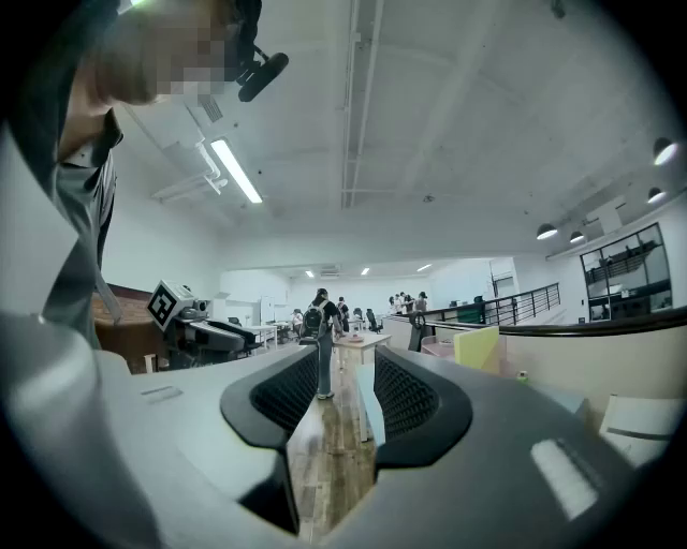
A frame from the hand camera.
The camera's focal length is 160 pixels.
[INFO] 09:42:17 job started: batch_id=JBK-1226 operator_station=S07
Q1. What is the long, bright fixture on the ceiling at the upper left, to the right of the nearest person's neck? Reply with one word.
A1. Light

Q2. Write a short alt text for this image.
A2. Gripper's fisheye view of a busy workspace

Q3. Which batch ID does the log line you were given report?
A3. JBK-1226

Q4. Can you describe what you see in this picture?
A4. A fisheye view past two dark textured gripper fingers shows a large white room with a wooden floor, desks, several people in the distance, and someone leaning in close at the upper left.

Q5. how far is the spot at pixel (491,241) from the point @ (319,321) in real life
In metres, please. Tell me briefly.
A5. The distance is about 4.48 meters.

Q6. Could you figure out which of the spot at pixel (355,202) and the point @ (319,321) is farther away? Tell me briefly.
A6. My answer is the spot at pixel (355,202).

